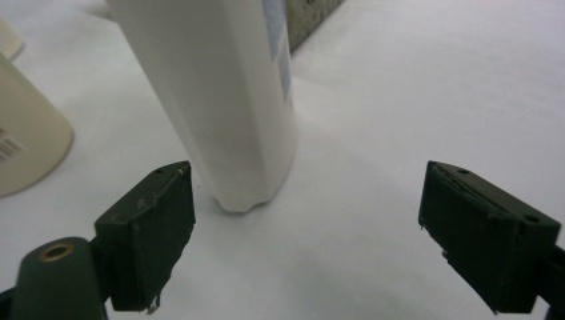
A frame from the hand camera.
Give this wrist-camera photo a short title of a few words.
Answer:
White container beside an open gripper
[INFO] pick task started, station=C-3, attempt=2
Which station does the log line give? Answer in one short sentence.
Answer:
The log gives station C-3.
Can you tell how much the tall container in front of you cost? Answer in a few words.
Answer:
No, its price isn't visible.
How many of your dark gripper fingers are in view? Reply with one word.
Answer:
Two
I'd like the distance from the camera to the white bottle at [228, 100]. Round it. Say it as you would aloud.
Answer:
Twelve centimetres.
